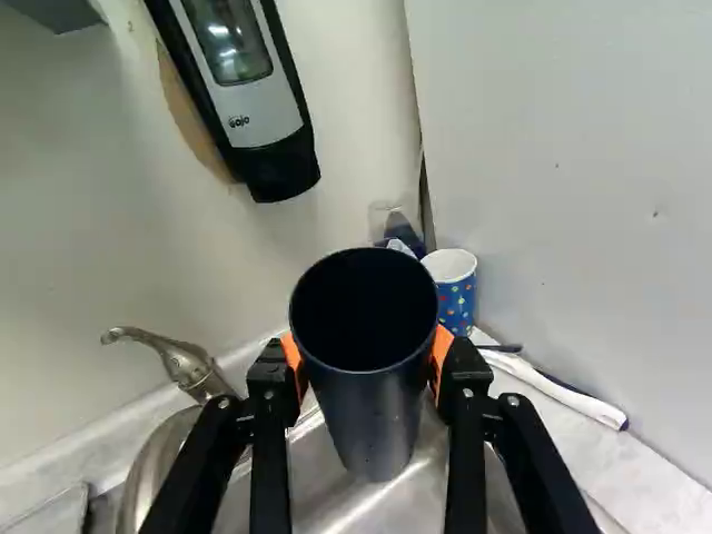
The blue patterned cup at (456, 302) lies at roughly 394 millimetres from the camera.
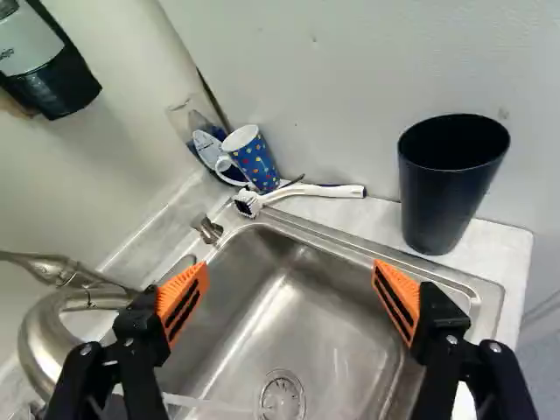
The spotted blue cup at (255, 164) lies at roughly 440 millimetres from the camera.
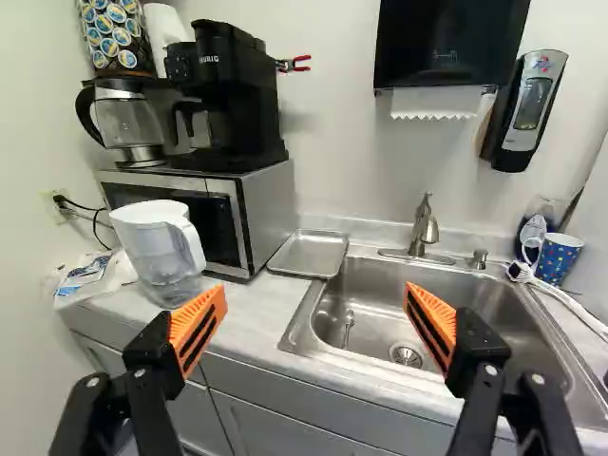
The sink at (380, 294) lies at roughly 831 millimetres from the camera.
